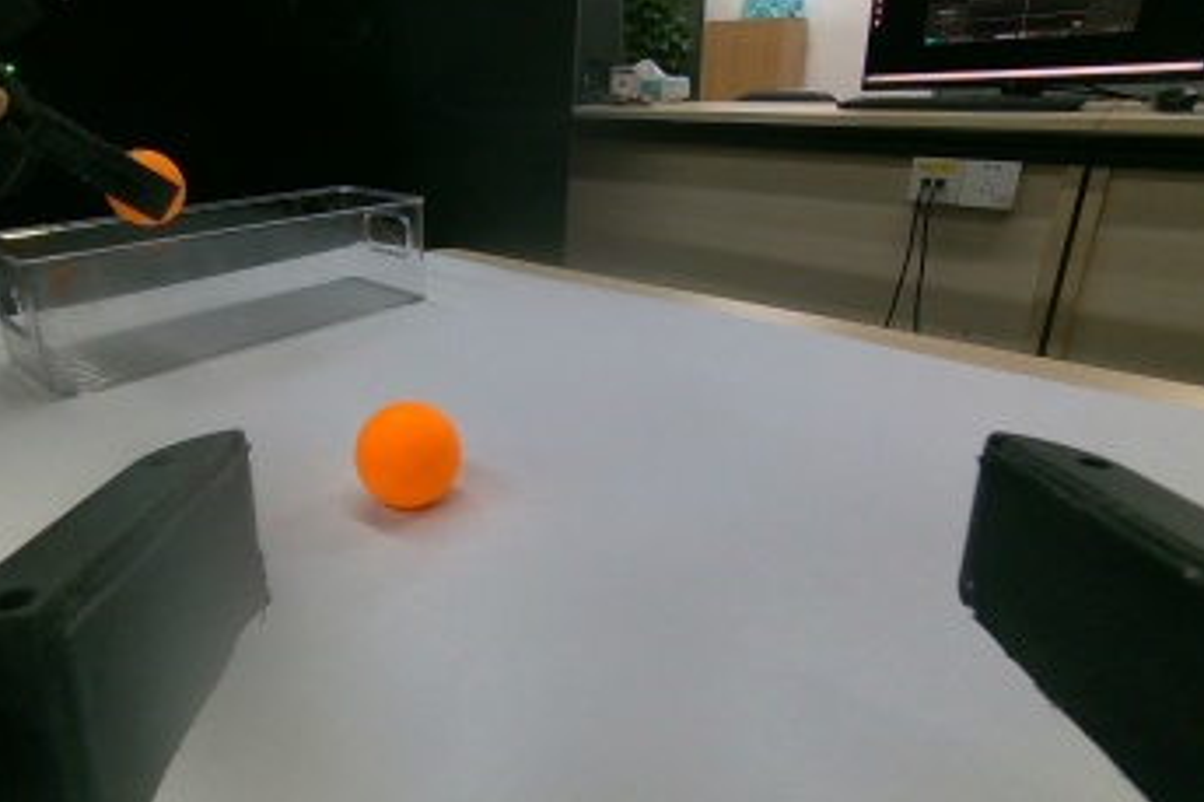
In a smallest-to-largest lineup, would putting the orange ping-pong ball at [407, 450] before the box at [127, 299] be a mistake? no
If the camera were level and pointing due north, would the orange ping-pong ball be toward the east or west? west
